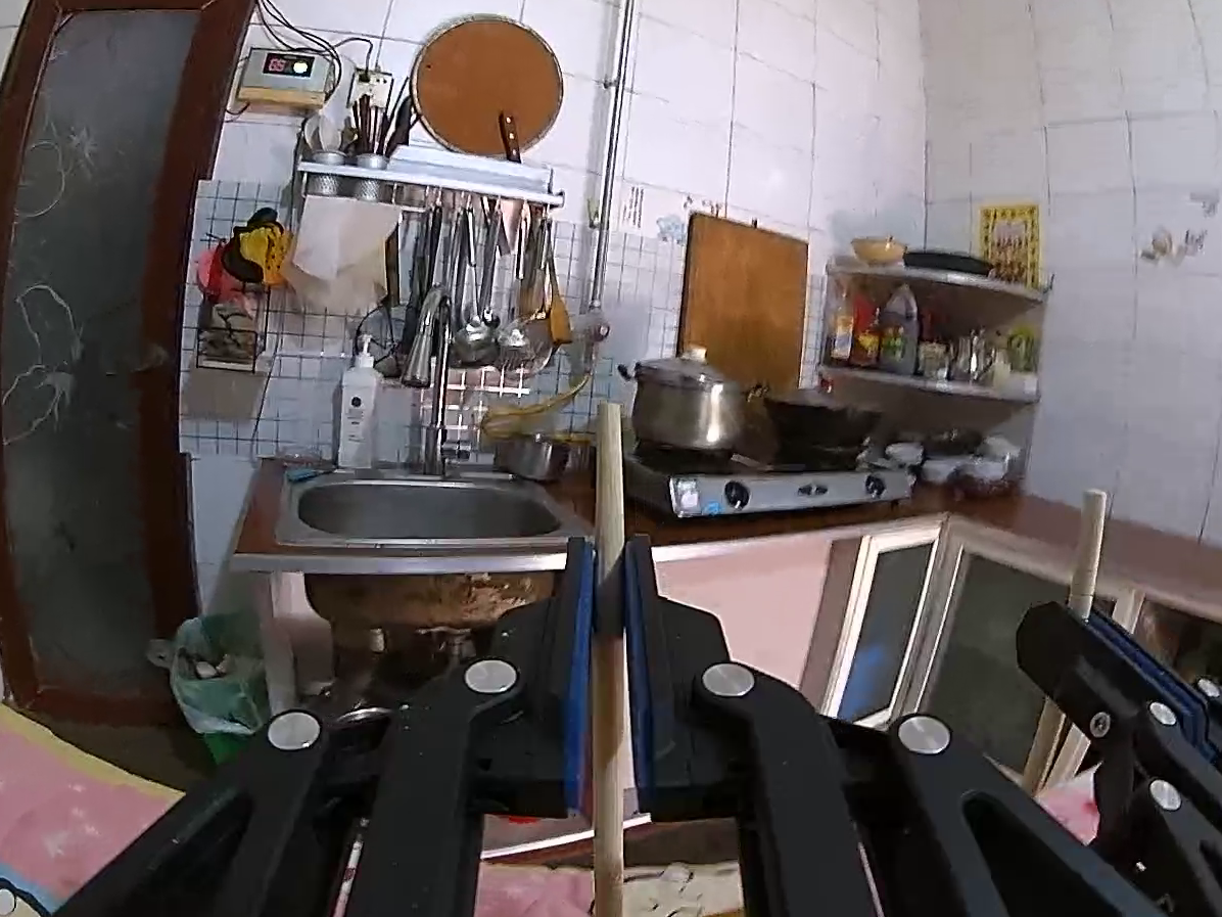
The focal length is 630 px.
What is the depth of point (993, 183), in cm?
181.5
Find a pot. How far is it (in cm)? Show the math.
Location: (690, 406)
Opposite edges: (683, 352), (704, 452)
Apparent size = sqrt((704 - 683)^2 + (452 - 352)^2) = 102 px
True size: about 20.9 cm
Distance = focal length * true size / apparent size = 630 * 20.9 / 102 = 129.1 cm
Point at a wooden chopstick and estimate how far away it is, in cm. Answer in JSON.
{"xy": [610, 774], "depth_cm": 10.3}
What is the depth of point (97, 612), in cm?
108.8
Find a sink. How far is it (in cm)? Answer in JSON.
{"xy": [424, 513], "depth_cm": 105.4}
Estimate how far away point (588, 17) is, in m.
1.434
